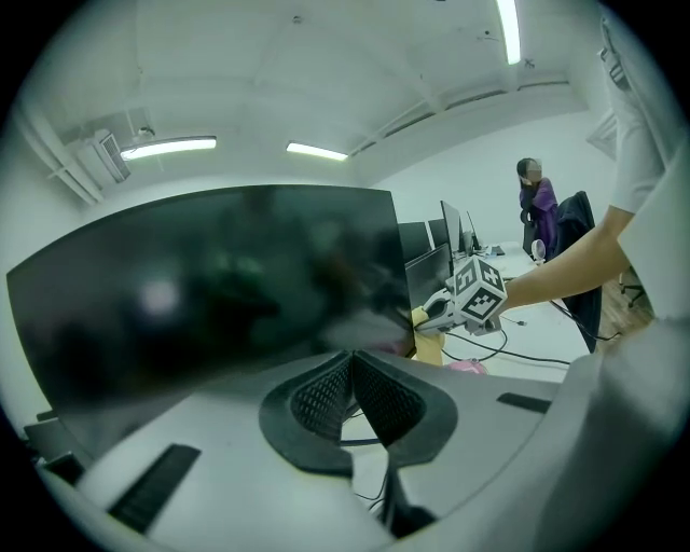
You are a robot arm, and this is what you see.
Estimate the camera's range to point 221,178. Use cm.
Roughly 200 cm.
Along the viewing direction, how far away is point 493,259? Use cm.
Roughly 115 cm.
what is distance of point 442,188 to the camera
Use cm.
Roughly 268 cm.
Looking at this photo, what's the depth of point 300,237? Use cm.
Roughly 19 cm.
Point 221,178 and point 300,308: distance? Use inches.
Roughly 121 in.
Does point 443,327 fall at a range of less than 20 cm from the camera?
No.
